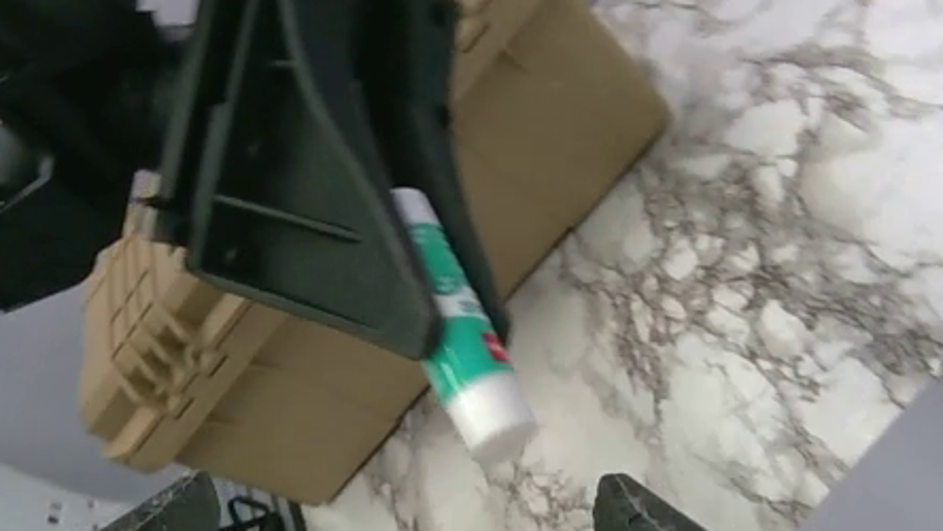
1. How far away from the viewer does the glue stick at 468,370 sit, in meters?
It's roughly 0.194 m from the lens.
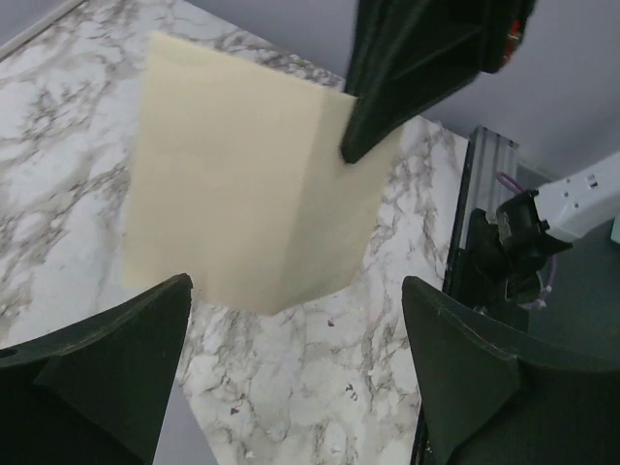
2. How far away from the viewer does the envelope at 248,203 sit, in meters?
It's roughly 0.164 m from the lens.
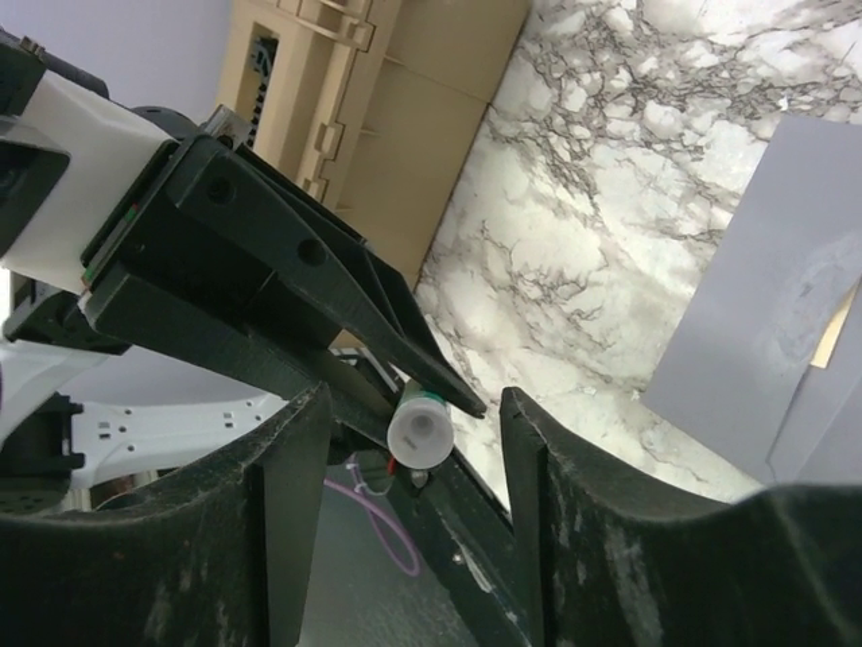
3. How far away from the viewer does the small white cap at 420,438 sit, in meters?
It's roughly 0.163 m from the lens.
